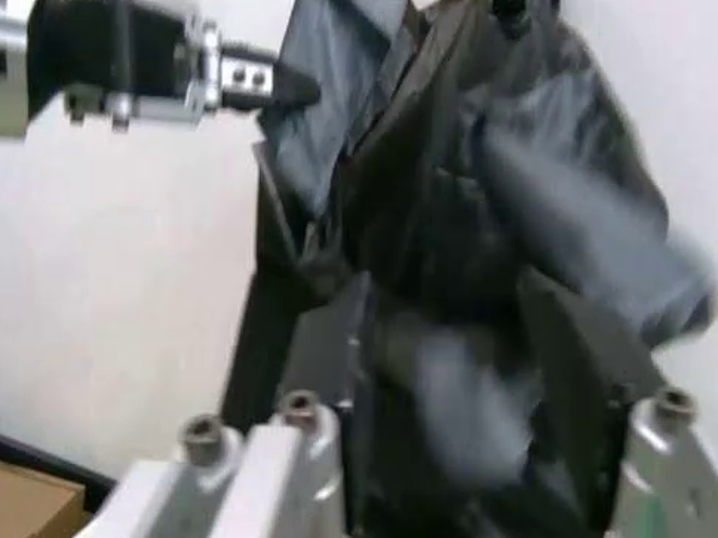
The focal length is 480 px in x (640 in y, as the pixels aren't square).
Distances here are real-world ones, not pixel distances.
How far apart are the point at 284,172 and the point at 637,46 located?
340 mm

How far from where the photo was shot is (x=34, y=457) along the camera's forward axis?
765 millimetres

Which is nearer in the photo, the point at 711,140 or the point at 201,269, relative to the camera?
the point at 711,140

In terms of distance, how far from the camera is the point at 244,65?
0.24 metres

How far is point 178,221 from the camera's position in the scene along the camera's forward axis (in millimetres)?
604

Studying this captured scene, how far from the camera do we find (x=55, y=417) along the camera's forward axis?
0.74 meters

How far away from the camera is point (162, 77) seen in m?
0.21

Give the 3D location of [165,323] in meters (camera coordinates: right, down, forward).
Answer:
(-0.249, 0.054, 0.639)

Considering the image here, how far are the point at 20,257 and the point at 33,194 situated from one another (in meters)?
0.08

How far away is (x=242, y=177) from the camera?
0.57 meters

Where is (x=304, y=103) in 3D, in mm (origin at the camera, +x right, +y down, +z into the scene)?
(-29, -67, 266)

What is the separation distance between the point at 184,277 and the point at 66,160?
0.19m

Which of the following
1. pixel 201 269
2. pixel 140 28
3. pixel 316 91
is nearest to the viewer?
pixel 140 28

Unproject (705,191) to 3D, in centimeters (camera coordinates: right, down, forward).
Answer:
(31.4, -5.3, 41.4)

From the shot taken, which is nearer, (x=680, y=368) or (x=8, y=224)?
(x=680, y=368)

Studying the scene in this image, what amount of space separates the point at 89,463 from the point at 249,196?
42.6 centimetres

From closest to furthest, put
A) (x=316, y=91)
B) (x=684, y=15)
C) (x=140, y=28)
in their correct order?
(x=140, y=28) < (x=316, y=91) < (x=684, y=15)

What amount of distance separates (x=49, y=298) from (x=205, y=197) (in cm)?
28.7

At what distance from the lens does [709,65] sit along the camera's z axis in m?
0.40

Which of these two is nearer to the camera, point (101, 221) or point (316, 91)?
point (316, 91)

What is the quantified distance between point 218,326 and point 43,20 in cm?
45.1

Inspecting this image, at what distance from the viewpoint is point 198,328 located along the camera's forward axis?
623mm

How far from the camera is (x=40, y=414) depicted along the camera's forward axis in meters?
0.75
